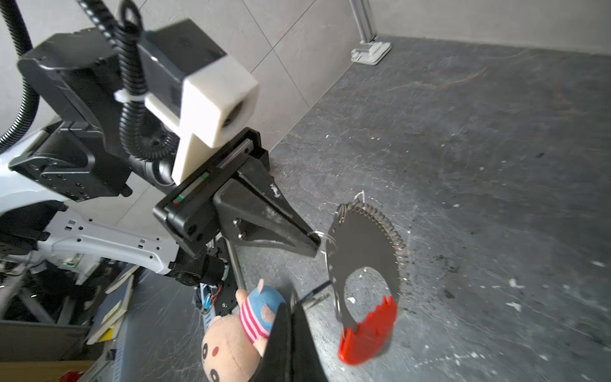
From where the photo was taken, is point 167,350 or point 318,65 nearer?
point 167,350

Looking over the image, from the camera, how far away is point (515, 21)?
0.394m

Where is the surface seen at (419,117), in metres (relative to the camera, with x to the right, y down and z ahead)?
(0.265, -0.143, 0.443)

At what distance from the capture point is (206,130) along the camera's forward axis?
10.3 centimetres

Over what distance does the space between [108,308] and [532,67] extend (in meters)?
1.254

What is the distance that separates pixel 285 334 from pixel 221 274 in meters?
0.511

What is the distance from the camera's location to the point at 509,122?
34.5 cm

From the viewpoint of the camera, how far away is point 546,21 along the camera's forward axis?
36.3 centimetres

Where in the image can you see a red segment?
(370, 330)

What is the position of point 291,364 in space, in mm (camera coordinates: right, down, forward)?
(0, 48, 63)

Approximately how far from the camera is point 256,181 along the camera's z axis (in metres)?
0.158

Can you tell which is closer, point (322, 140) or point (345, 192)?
point (345, 192)

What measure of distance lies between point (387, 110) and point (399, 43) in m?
0.234

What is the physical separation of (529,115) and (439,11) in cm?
31.8

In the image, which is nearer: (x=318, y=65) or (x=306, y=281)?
(x=306, y=281)

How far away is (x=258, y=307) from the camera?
0.370m

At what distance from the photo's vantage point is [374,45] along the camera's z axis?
608 millimetres

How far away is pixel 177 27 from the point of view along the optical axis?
0.096 metres
